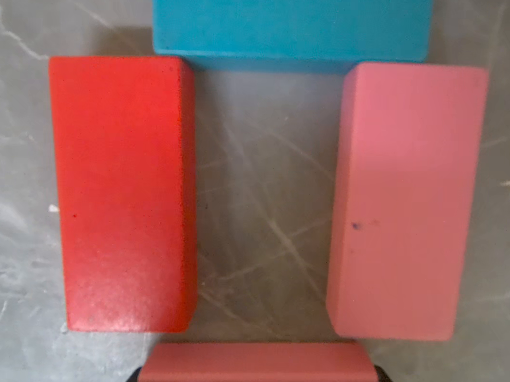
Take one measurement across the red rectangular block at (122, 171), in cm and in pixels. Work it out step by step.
Real size ≈ 5.7 cm
Endpoints: (121, 57), (124, 330)
Apparent size = √((124 - 121)² + (330 - 57)²) = 273 px
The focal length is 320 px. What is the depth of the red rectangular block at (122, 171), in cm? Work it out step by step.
Depth = focal length × real size / apparent size = 320 × 5.7 / 273 = 6.7 cm
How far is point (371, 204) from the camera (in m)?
0.07
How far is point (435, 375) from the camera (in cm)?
9.5
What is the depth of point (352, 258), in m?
0.07
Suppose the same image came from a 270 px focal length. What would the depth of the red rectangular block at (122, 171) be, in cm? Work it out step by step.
Depth = focal length × real size / apparent size = 270 × 5.7 / 273 = 5.6 cm
